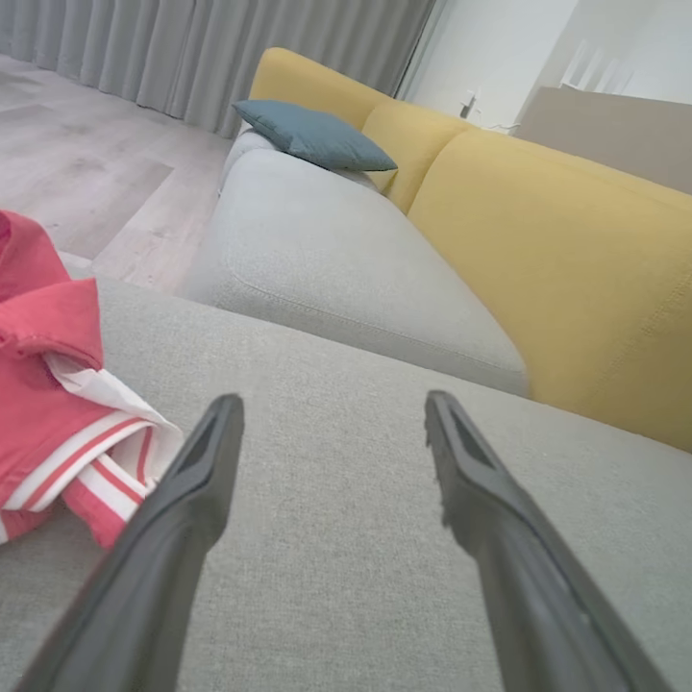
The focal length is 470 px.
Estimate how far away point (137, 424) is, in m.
0.234
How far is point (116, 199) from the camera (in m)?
1.614
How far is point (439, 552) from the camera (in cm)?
28.8
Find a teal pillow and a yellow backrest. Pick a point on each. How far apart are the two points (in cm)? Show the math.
Teal pillow: at (310, 133), depth ≈ 160.9 cm
Yellow backrest: at (648, 294), depth ≈ 68.4 cm
Gap across the image ≈ 88.2 cm
Depth gap = 160.9 - 68.4 = 92.5 cm
Distance = sqrt(gap across the image^2 + depth gap^2) = sqrt(88.2^2 + 92.5^2) = 127.8 cm
